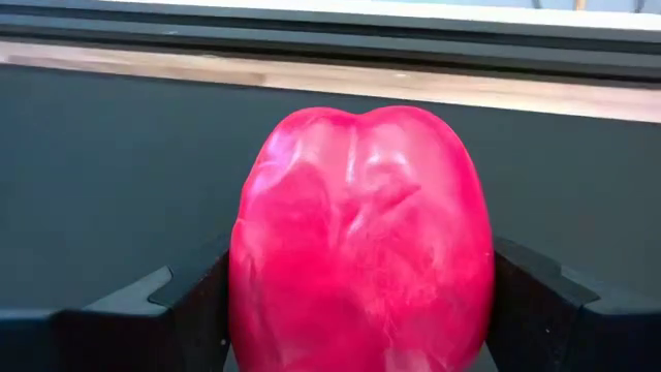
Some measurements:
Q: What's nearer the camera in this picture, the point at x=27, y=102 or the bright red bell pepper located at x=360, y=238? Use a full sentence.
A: Out of the point at x=27, y=102 and the bright red bell pepper located at x=360, y=238, closest to the camera is the bright red bell pepper located at x=360, y=238.
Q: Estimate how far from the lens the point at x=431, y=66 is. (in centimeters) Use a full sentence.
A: In this image, the depth of the point at x=431, y=66 is roughly 18.3 cm.
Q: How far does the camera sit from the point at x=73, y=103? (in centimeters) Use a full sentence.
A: From where the picture was taken, the point at x=73, y=103 is about 21.6 cm away.
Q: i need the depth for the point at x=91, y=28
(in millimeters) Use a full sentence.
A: The z-distance from the camera to the point at x=91, y=28 is 205 mm.
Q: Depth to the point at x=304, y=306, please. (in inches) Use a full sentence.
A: The distance from the camera to the point at x=304, y=306 is 2.8 in.
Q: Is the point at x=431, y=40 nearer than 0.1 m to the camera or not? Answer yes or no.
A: No
